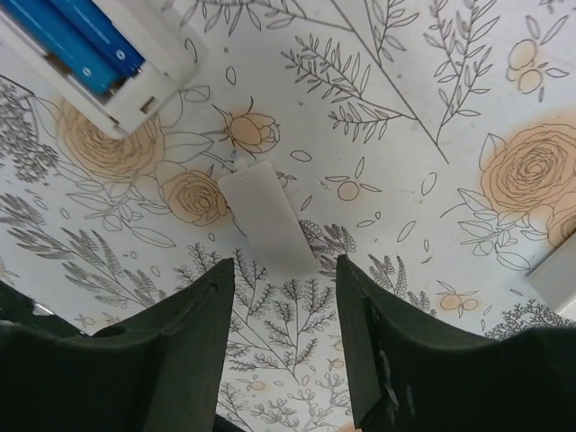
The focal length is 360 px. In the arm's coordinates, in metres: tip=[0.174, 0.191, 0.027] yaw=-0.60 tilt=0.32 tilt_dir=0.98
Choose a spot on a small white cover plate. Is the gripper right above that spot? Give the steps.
Small white cover plate: pixel (265, 216)
Spot straight below the gripper: (285, 241)
Error right in the image ≈ -0.008 m
Error up in the image ≈ 0.014 m
Image right, in the arm's axes = (cos(yaw), sin(yaw)) = (cos(-0.60), sin(-0.60)) = (0.825, -0.565)
Image up, in the arm's axes = (-sin(yaw), cos(yaw)) = (0.565, 0.825)
Move = error right × image right + error up × image up = -0.008 × (0.825, -0.565) + 0.014 × (0.565, 0.825) = (0.001, 0.016) m
New position = tip + move = (0.174, 0.191) + (0.001, 0.016) = (0.175, 0.207) m
Length of the move = √(0.001² + 0.016²) = 0.016 m
Lined up (within 0.02 m)? 0.016 < 0.02, so yes
